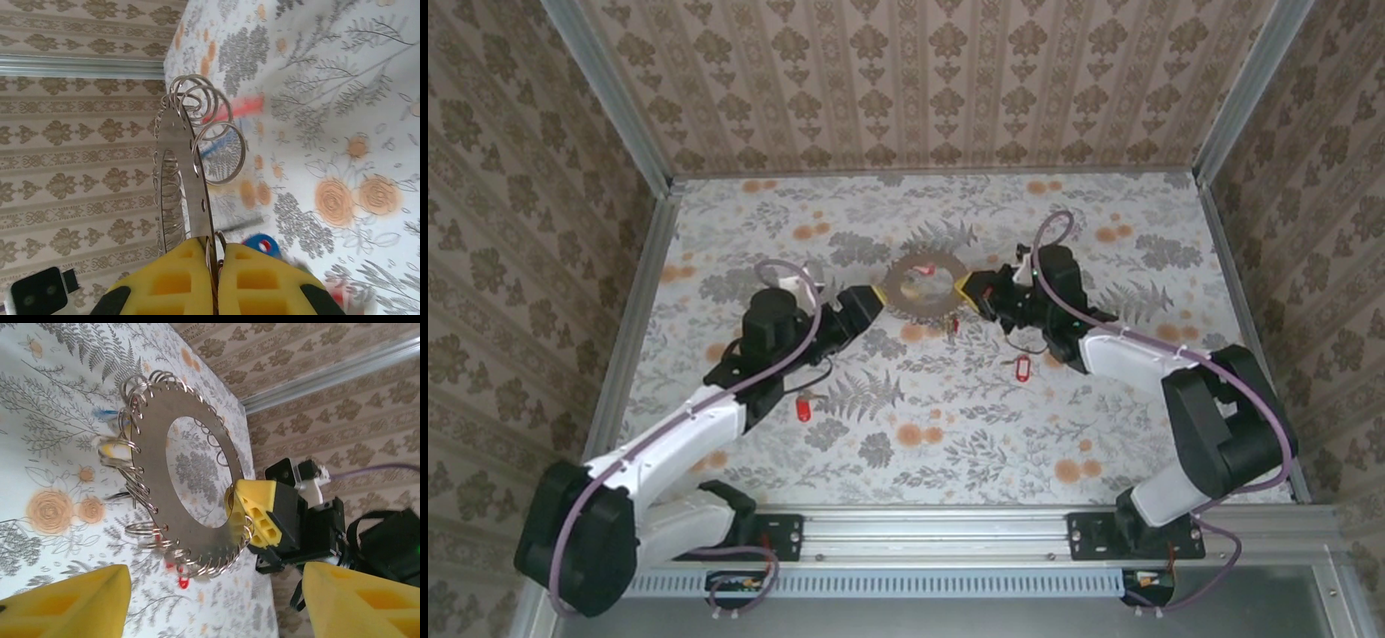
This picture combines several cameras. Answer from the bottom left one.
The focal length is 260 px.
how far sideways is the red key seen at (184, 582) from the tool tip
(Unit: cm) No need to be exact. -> left: 4 cm
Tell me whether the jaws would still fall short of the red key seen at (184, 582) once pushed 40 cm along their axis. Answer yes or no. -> no
